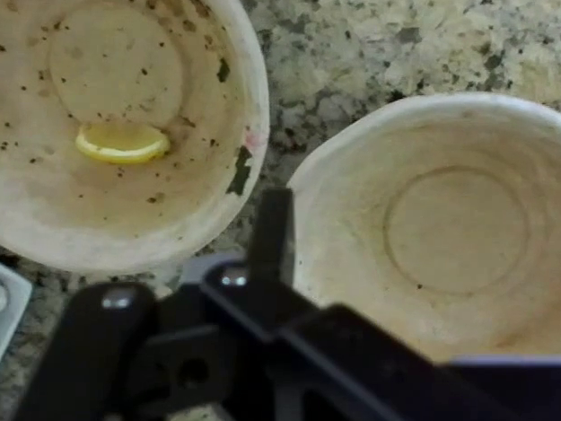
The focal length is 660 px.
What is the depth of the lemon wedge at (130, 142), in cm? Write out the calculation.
Real size: about 5.8 cm
Opposite edges: (74, 140), (170, 145)
Size in the image = sqrt((170 - 74)^2 + (145 - 140)^2) = 96 px
Depth = focal length * real size / size in the image = 660 * 5.8 / 96 = 39.9 cm
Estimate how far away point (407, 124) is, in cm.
34.9
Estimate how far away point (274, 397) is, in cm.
10.0
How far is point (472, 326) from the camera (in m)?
0.422
